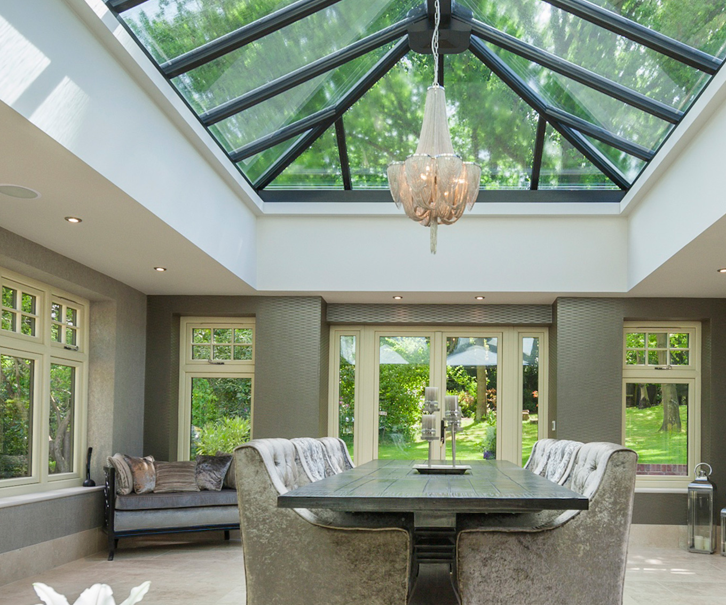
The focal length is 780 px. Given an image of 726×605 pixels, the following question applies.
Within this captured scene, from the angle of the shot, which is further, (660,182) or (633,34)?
(660,182)

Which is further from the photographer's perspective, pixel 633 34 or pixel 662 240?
pixel 662 240

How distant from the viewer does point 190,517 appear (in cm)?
602

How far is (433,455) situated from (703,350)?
3701mm

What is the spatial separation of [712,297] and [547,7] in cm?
325

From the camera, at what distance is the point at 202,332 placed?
7561 millimetres

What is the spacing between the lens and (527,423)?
7193 mm

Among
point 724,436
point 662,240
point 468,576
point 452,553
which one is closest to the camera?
point 468,576

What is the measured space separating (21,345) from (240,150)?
2.05m

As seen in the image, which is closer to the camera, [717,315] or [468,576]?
[468,576]

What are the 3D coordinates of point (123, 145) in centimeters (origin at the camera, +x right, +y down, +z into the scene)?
(-122, -79, 434)

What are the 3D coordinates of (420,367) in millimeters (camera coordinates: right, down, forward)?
(559, 631, 7444)

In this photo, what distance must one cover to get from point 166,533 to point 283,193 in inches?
116

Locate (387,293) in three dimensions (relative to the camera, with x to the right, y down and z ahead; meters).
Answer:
(0.23, -0.06, 6.88)

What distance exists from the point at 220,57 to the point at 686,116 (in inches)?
110

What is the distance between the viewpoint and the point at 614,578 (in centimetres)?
253

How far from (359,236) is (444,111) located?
9.17ft

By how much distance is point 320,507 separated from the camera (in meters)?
2.43

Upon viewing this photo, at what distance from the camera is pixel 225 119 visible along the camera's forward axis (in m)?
5.49

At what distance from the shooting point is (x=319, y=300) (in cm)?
706

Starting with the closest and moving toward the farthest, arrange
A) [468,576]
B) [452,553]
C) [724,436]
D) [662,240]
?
[468,576]
[452,553]
[662,240]
[724,436]

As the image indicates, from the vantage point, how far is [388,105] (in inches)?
239

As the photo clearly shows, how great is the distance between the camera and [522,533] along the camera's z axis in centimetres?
255
